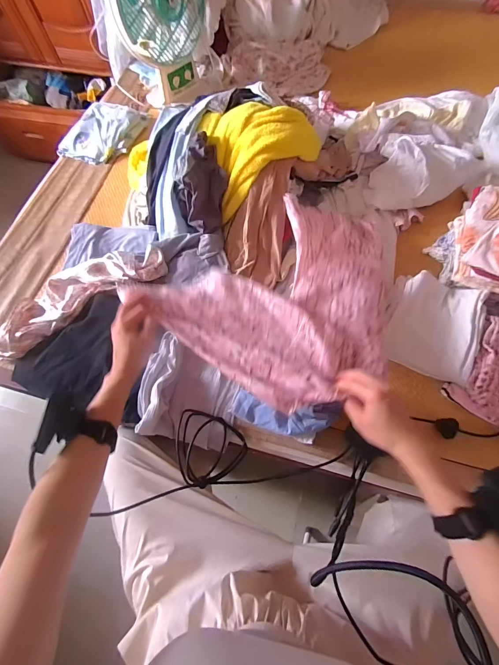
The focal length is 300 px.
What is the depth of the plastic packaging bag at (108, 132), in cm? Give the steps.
Edges: (57, 154), (147, 116)
Actual size: about 30.5 cm
Size in pixels = sqrt((147 - 57)^2 + (154 - 116)^2) = 98 px
Distance from the camera = focal length * actual size / size in pixels = 300 * 30.5 / 98 = 93.4 cm
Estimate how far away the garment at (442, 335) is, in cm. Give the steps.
Edges: (445, 284), (423, 375)
Actual size: about 19.4 cm
Size in pixels = sqrt((445 - 423)^2 + (375 - 284)^2) = 94 px
Distance from the camera = focal length * actual size / size in pixels = 300 * 19.4 / 94 = 61.9 cm
